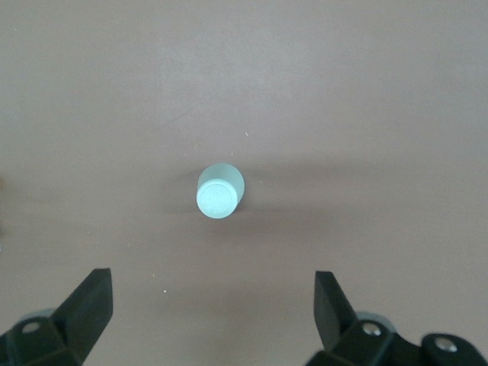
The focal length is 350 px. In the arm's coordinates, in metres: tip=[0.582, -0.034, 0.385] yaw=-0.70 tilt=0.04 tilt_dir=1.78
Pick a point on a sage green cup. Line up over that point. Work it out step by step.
Sage green cup: pixel (220, 191)
Spot straight below the gripper: (237, 169)
Offset right in the image ≈ -0.022 m
Offset up in the image ≈ -0.020 m
Image right, in the arm's axes = (cos(yaw), sin(yaw)) = (cos(-0.70), sin(-0.70)) = (0.765, -0.644)
Image up, in the arm's axes = (-sin(yaw), cos(yaw)) = (0.644, 0.765)
Move = offset right × image right + offset up × image up = -0.022 × (0.765, -0.644) + (-0.020) × (0.644, 0.765) = (-0.030, -0.001) m
Goal = tip + move = (0.582, -0.034) + (-0.030, -0.001) = (0.552, -0.035) m
Length of the move = √((-0.030)² + (-0.001)²) = 0.030 m
Already lined up (within 0.02 m)? 0.030 ≥ 0.02, so no
